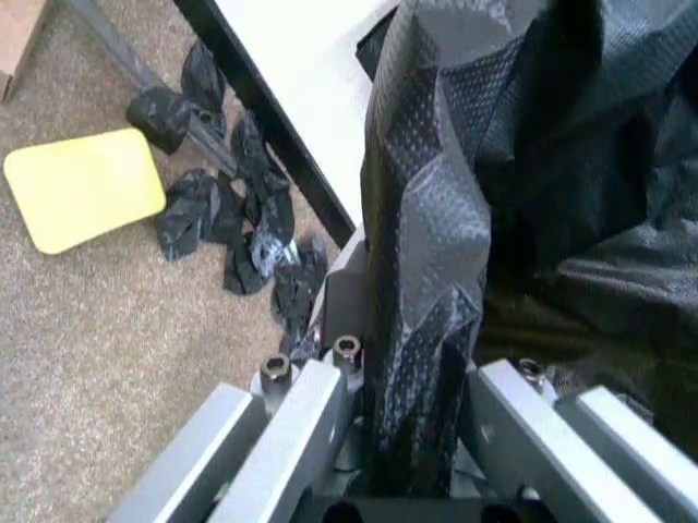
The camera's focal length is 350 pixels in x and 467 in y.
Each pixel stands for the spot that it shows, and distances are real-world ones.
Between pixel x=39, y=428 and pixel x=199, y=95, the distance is 31 cm.
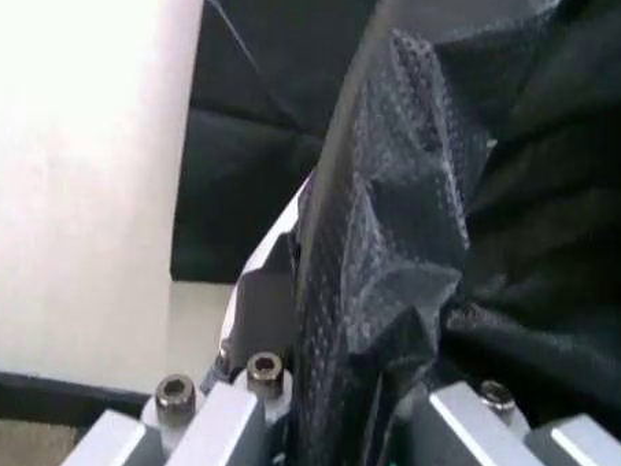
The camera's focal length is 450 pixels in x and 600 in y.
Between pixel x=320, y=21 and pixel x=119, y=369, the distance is 34 cm.
